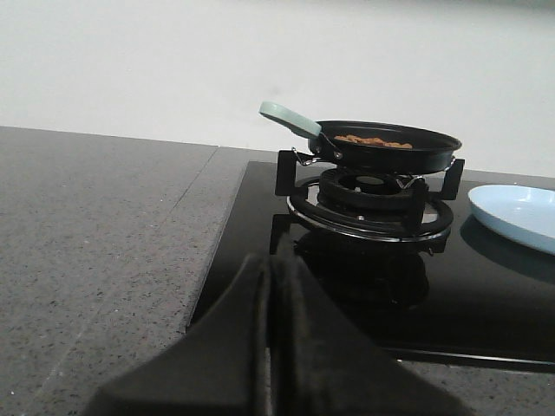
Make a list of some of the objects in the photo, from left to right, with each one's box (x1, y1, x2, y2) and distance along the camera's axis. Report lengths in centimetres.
- black frying pan: [260, 102, 461, 174], 39.1 cm
- brown food: [335, 134, 413, 149], 51.3 cm
- white plate: [468, 185, 555, 255], 50.0 cm

